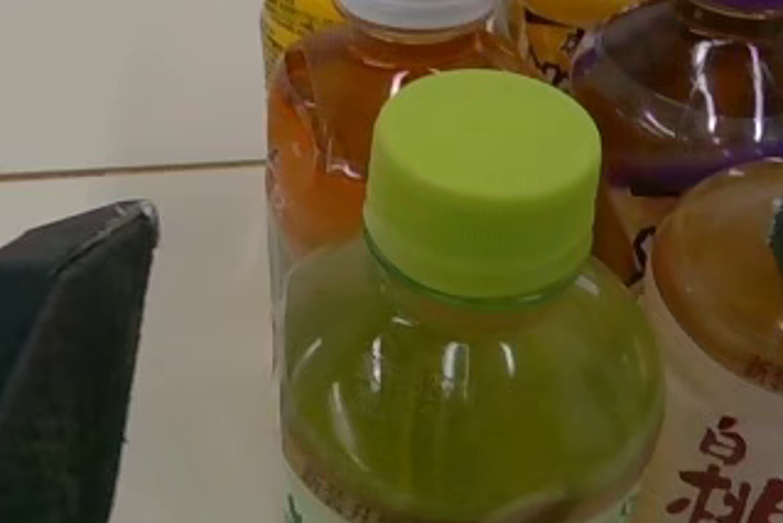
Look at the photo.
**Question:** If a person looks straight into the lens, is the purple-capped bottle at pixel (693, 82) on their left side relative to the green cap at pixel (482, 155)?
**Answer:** yes

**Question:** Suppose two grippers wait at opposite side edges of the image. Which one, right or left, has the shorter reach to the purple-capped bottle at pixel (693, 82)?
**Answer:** right

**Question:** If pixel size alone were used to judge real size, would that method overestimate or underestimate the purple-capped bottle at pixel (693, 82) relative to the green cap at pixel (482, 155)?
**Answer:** underestimate

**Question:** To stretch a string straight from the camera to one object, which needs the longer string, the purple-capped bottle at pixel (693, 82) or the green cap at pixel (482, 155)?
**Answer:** the purple-capped bottle

